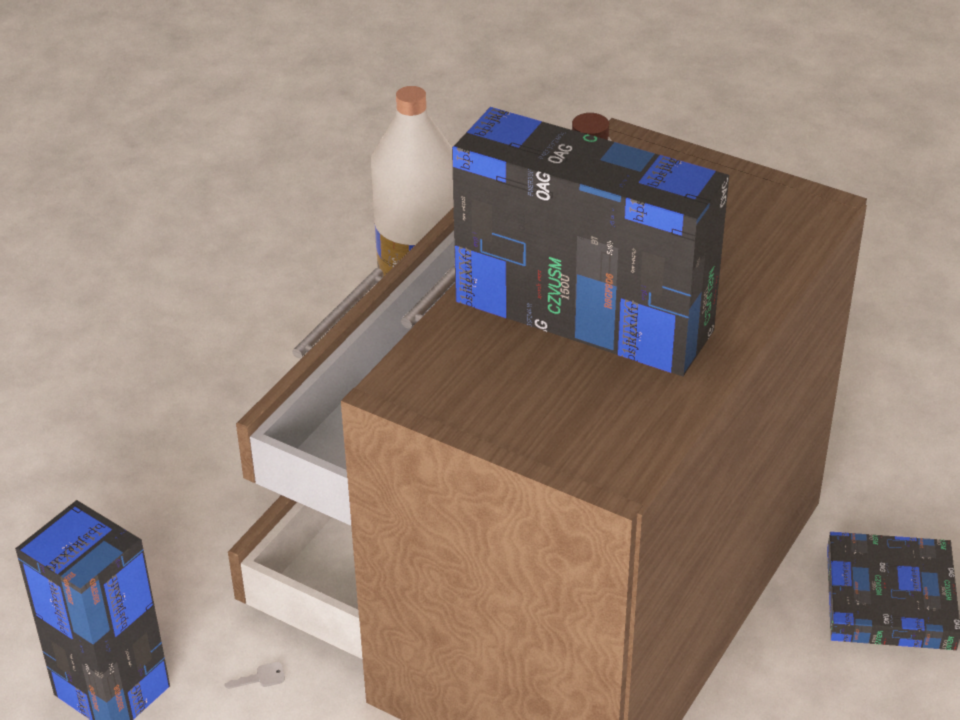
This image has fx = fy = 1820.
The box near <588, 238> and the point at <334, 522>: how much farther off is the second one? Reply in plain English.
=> The point at <334, 522> sits deeper in the scene than the box near <588, 238>, by 0.41 metres.
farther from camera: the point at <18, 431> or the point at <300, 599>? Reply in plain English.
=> Between the point at <300, 599> and the point at <18, 431>, the one that lies farther from the camera is the point at <18, 431>.
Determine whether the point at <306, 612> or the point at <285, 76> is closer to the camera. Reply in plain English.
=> Between the point at <306, 612> and the point at <285, 76>, the one closer to the camera is the point at <306, 612>.
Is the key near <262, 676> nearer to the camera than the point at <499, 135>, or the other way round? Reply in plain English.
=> Depth-wise, of the point at <499, 135> and the key near <262, 676>, the nearer is the point at <499, 135>.
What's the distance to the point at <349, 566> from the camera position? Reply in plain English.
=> The camera depth at the point at <349, 566> is 1.73 metres.
